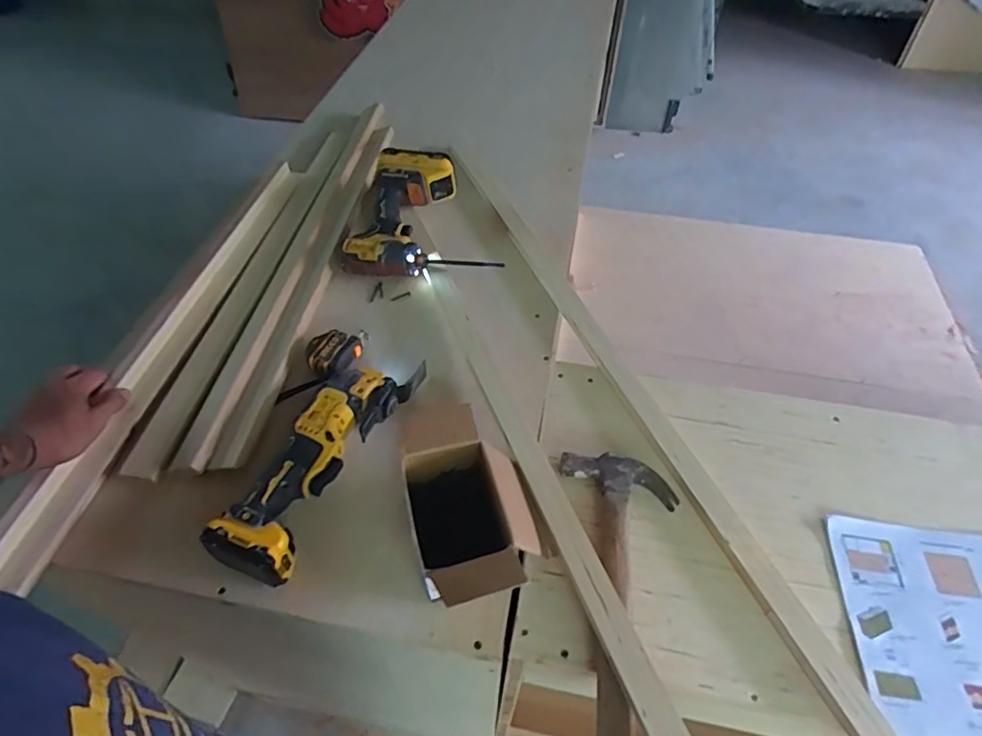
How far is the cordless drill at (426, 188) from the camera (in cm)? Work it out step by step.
Opposite edges: (341, 264), (504, 264)
Real size: about 26.0 cm
Size in the image = 504 - 341 = 163 px
Focal length: about 560 px
Distance = focal length * real size / size in the image = 560 * 26.0 / 163 = 89.3 cm
